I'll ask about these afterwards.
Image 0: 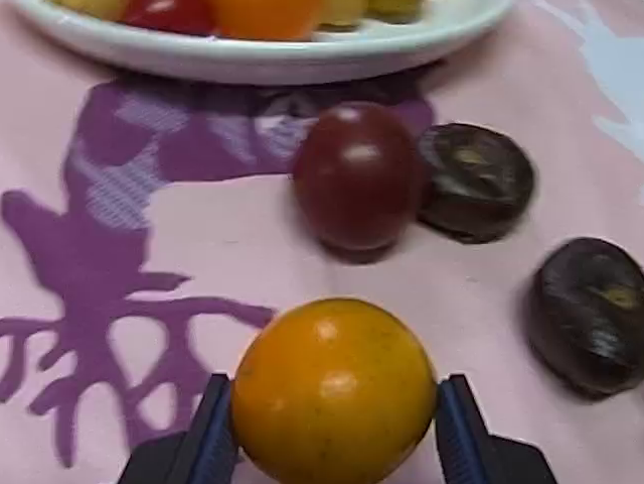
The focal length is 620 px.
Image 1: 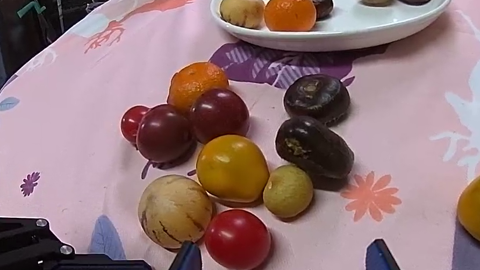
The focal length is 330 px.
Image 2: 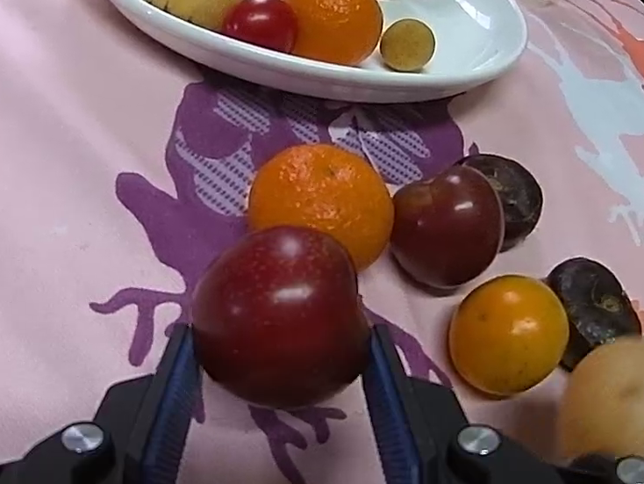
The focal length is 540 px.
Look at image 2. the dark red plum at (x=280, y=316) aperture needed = 3.6cm.
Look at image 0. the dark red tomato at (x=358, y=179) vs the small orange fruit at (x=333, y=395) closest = The small orange fruit.
